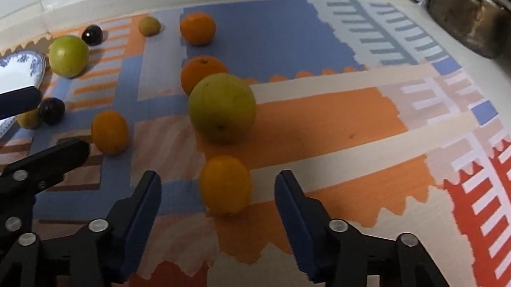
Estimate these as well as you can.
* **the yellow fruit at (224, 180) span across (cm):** 3.1
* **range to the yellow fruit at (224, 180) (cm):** 14.2
